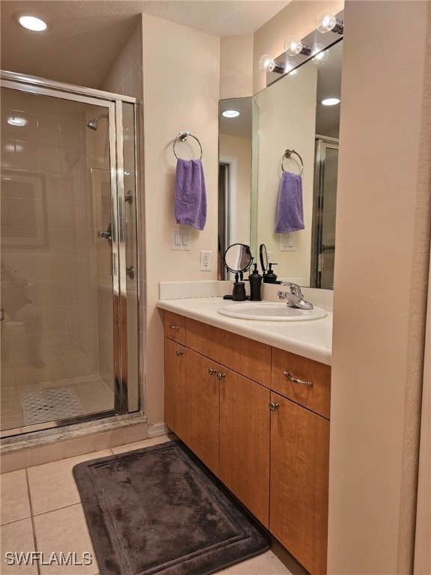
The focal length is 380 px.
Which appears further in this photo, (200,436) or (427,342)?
(200,436)

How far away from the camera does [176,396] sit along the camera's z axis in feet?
6.83

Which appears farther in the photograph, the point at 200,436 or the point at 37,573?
the point at 200,436

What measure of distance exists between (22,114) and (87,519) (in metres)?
2.45

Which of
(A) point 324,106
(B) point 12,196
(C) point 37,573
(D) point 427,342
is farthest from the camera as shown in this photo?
(B) point 12,196

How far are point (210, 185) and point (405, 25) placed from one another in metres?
1.72

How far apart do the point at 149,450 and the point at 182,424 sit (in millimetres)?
262

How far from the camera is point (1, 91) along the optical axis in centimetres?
203

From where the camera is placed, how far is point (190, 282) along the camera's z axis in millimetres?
2324

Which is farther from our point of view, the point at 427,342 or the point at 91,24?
the point at 91,24

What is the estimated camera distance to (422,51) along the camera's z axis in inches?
26.5

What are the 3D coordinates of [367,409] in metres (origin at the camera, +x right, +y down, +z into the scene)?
(0.33, 0.26, 0.81)

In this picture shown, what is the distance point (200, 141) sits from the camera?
7.59 ft

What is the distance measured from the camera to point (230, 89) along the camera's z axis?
234cm

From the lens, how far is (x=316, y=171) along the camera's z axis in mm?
1867

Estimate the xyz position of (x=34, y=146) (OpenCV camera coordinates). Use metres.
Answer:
(-1.32, -1.03, 2.76)

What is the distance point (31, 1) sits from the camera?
6.39 feet

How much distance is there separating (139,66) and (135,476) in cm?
222

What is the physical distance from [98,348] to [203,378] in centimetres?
120

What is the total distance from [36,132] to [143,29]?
3.74ft

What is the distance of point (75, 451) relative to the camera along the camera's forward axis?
2.05 m

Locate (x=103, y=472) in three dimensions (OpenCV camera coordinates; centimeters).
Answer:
(-56, 93, 189)

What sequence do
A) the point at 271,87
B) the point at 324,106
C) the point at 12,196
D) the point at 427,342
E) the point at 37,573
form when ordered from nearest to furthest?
1. the point at 427,342
2. the point at 37,573
3. the point at 324,106
4. the point at 271,87
5. the point at 12,196
